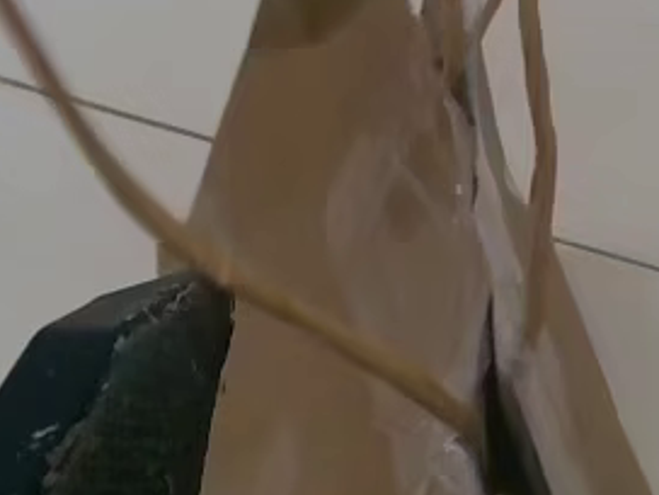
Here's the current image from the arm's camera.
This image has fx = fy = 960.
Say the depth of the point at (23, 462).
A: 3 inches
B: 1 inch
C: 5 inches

A: 3 inches

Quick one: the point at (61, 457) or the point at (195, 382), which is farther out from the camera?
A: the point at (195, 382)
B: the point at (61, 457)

A: the point at (195, 382)

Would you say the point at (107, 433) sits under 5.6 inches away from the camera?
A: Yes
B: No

A: Yes

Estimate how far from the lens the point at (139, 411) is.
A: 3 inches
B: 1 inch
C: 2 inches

A: 3 inches

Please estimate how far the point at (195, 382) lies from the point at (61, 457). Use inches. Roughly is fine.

1 inch

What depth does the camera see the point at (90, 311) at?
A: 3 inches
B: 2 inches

A: 3 inches

